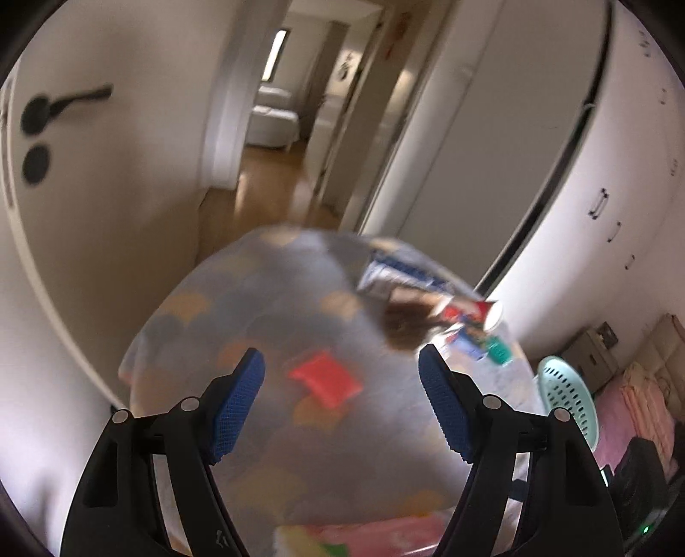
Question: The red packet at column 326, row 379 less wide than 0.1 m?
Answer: Yes

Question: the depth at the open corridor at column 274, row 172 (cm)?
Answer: 263.5

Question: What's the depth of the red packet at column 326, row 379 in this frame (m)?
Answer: 0.258

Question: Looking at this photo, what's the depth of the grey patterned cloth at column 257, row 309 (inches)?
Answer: 11.6

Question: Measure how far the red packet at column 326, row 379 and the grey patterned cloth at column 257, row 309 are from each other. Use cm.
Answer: 11.4

